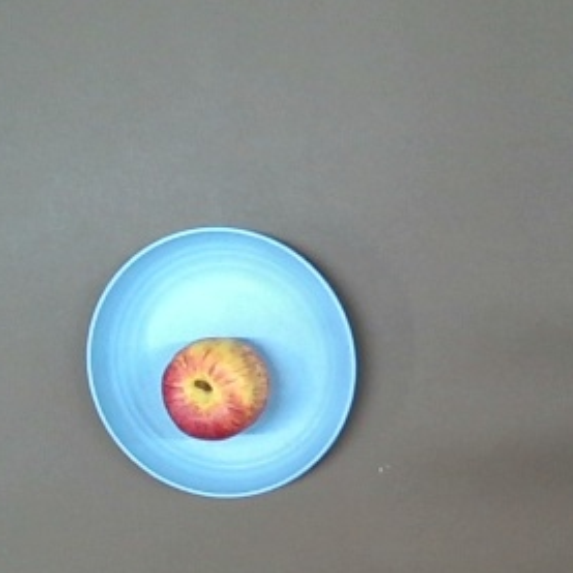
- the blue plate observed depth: 59.3 centimetres
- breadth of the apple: 7.4 centimetres
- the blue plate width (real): 19.8 centimetres
